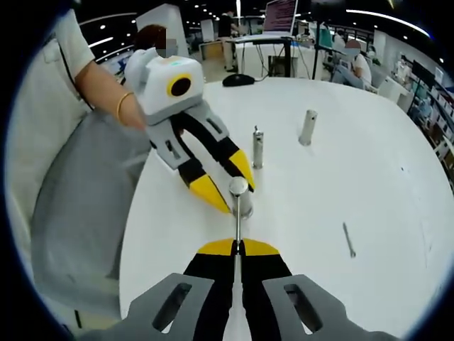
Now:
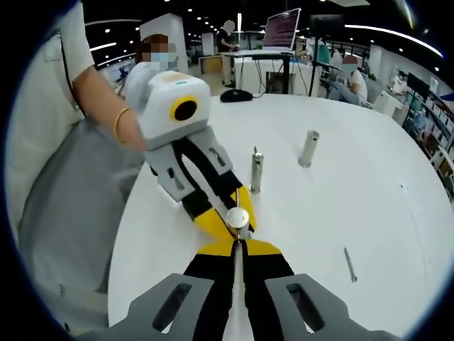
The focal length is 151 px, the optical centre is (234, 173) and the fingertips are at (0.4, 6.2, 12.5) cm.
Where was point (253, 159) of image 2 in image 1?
[254, 136]
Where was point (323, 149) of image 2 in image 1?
[323, 129]
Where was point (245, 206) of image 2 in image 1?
[245, 173]
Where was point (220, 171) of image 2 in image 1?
[218, 138]
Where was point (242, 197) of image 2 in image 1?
[240, 162]
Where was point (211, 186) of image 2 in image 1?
[210, 153]
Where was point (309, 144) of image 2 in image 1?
[308, 123]
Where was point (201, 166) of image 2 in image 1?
[200, 137]
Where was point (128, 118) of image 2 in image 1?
[129, 101]
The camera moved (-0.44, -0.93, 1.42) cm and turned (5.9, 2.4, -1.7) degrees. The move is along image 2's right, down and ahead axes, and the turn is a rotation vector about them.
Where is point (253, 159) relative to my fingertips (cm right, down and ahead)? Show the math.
Same point in image 1: (254, 136)
Lens distortion: small
With the camera's turn undone = (254, 136) rotated by (-5.9, -2.4, 1.7) degrees = (248, 153)
Disparity in y = 153 - 159 = -6 px, too small to triangulate
Depth by eye ~ 17.5 cm
Right of the camera = (x - centre x) * depth / focal length = (253 - 234) * 17.5 / 151 = 2.2 cm
Down from the camera = (y - centre y) * depth / focal length = (159 - 173) * 17.5 / 151 = -1.6 cm
From the fingertips = (right, down, depth) - fingertips = (2.2, -1.6, 17.5) - (0.4, 6.2, 12.5) = (1.8, -7.8, 5.0) cm
Between the fingers? no
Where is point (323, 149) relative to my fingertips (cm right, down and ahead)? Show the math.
Same point in image 1: (323, 129)
Lens distortion: too large to triangulate
Depth by eye ~ 27.6 cm
Right of the camera ~ 18.8 cm
Down from the camera ~ -5.0 cm
From the fingertips = (right, down, depth) - fingertips = (18.8, -5.0, 27.6) - (0.4, 6.2, 12.5) = (18.4, -11.2, 15.1) cm
Between the fingers? no
